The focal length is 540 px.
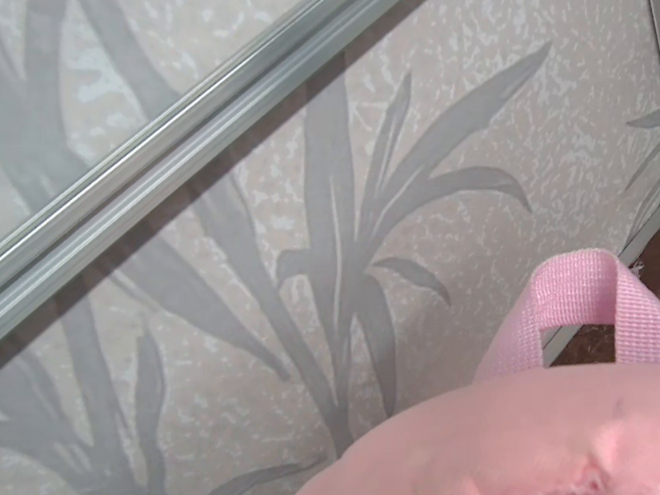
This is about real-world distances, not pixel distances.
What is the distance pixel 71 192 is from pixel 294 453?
9.95 inches

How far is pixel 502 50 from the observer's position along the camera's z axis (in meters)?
0.466

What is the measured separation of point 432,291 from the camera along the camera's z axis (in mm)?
497

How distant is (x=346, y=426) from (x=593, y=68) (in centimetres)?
41.1

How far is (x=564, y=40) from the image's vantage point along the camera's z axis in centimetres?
49.1

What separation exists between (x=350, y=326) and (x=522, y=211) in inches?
8.15

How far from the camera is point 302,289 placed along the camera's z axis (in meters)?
0.443

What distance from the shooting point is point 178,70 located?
37.5 cm

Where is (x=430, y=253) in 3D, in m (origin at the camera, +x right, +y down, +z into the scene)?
(0.093, 0.006, 0.487)

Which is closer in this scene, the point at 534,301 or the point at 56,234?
the point at 534,301

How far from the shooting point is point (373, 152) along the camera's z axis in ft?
1.446

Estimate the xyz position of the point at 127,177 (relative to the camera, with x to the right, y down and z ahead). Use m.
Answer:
(-0.105, -0.034, 0.345)

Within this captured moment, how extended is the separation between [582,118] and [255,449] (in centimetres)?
42.9

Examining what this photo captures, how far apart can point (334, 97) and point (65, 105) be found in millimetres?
161

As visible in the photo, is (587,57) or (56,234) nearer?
(56,234)

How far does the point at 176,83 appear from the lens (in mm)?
376

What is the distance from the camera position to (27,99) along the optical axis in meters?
0.350

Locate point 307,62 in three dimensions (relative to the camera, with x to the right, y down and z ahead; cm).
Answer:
(-0.9, -10.6, 36.2)

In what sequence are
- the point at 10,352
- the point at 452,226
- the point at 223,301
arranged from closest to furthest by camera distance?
the point at 10,352 < the point at 223,301 < the point at 452,226

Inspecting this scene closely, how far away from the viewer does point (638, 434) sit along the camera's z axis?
77 millimetres

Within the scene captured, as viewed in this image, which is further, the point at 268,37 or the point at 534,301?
the point at 268,37

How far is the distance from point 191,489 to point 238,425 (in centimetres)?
5.5

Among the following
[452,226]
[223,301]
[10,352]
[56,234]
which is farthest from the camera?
[452,226]
